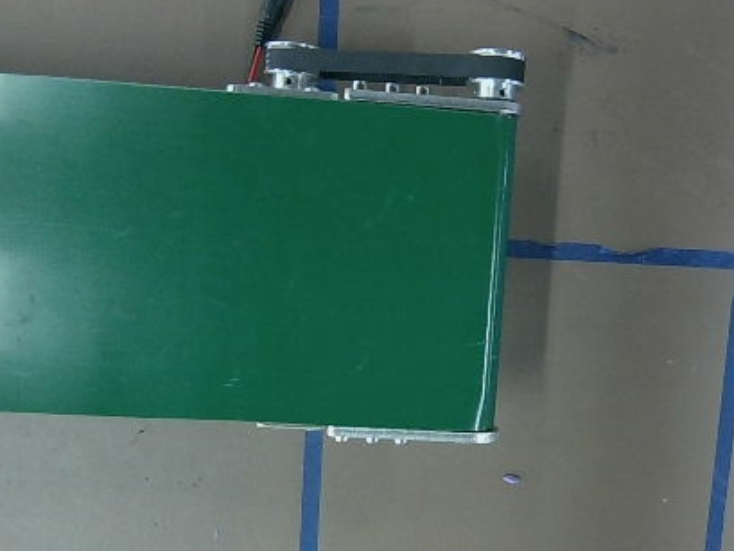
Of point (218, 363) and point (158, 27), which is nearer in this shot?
point (218, 363)

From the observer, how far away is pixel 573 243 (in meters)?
0.455

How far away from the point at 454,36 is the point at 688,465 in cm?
27.7

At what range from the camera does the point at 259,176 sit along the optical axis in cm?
38.1

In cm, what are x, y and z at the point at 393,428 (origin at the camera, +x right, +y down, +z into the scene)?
(1.3, 7.2, 38.9)

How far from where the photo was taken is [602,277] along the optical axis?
1.498ft

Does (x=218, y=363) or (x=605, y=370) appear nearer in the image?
(x=218, y=363)

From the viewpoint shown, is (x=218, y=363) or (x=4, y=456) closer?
(x=218, y=363)

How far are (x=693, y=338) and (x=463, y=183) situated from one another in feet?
0.593

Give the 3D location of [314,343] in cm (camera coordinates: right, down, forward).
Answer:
(-2.4, 3.2, 38.6)

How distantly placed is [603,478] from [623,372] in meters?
0.063

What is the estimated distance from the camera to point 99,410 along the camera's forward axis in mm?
388

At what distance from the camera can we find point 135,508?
466 mm

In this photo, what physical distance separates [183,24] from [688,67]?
0.269 metres

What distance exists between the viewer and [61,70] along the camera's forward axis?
44.8 cm

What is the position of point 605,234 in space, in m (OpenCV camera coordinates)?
(0.133, -0.023, 0.455)

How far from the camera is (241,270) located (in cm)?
38.4

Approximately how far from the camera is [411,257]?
38.3 cm

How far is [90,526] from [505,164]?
0.300m

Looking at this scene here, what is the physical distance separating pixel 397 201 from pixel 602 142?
0.140m

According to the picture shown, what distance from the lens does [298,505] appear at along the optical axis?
0.466m
